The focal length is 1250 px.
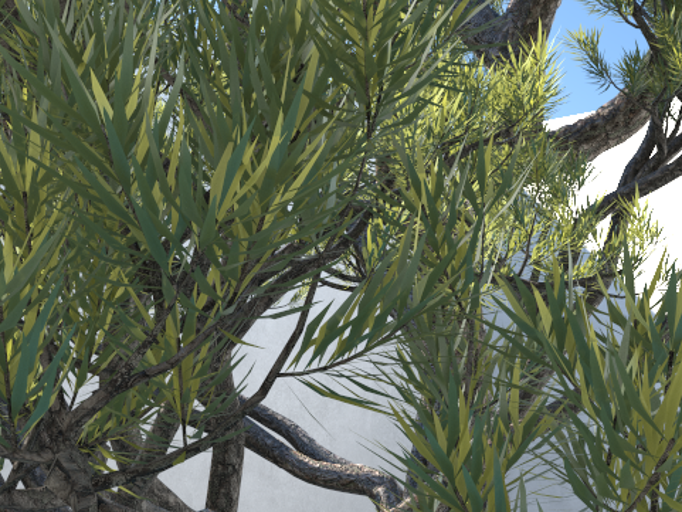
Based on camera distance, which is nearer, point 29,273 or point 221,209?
point 29,273

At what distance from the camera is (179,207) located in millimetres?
228

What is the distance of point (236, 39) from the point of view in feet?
1.01

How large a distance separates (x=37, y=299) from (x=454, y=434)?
9cm

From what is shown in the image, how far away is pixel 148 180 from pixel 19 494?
0.73 feet

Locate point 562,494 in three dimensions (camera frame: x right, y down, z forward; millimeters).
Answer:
(1018, 1091, 5710)

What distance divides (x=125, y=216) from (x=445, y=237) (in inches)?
5.5

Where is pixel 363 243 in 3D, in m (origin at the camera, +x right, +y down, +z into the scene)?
(0.01, -0.01, 0.65)

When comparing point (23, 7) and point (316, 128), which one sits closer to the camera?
point (316, 128)

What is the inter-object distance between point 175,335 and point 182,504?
30.9 inches

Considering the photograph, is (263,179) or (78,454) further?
(78,454)

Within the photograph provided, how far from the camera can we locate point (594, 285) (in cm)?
158

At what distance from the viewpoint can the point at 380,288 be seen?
302mm

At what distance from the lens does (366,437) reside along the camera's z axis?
5.92 m

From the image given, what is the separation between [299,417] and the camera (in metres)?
5.64

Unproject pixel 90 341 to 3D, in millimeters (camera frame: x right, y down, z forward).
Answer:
(-68, 23, 336)

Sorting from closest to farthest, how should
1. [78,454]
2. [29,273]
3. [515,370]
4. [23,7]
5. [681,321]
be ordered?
[29,273], [681,321], [78,454], [515,370], [23,7]

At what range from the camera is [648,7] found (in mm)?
1615

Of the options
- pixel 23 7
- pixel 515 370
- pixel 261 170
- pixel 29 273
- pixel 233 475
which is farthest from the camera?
pixel 233 475

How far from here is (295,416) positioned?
5.63m

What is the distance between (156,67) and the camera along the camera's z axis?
332 mm

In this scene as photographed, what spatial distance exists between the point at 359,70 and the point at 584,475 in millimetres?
157

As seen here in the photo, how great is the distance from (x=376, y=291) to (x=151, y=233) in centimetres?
9
